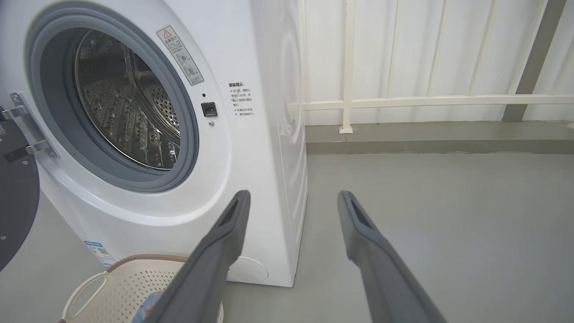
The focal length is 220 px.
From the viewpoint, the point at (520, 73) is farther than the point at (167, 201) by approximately 16.7 inches.
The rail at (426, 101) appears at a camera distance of 39.3 inches.
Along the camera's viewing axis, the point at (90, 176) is 18.0 inches out.
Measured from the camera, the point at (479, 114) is 43.5 inches away.
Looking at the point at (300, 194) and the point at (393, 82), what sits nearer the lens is the point at (300, 194).
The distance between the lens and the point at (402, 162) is 38.2 inches.
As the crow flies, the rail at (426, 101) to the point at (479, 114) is 14.6 inches.
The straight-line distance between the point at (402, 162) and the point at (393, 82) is 15.0 inches.
